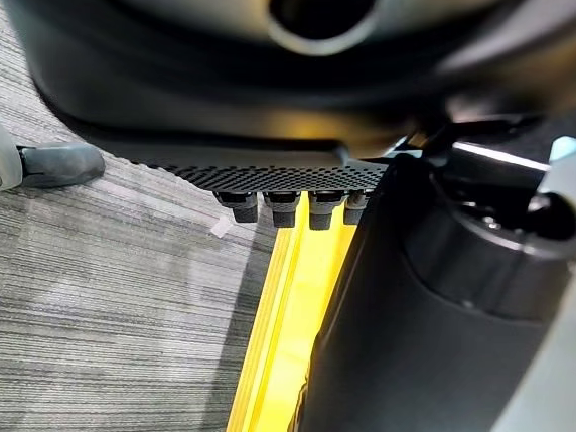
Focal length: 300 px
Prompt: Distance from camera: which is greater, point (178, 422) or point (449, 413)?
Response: Point (178, 422)

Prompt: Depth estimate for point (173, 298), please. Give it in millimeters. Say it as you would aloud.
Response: Five hundred seventy-four millimetres

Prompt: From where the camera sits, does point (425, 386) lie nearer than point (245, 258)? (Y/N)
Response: Y

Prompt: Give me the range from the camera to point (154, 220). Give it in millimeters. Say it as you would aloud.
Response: Five hundred fifty-eight millimetres

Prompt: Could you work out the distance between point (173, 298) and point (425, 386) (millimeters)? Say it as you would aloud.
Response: Five hundred seventy-three millimetres

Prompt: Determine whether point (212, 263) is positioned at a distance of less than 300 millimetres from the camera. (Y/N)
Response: N

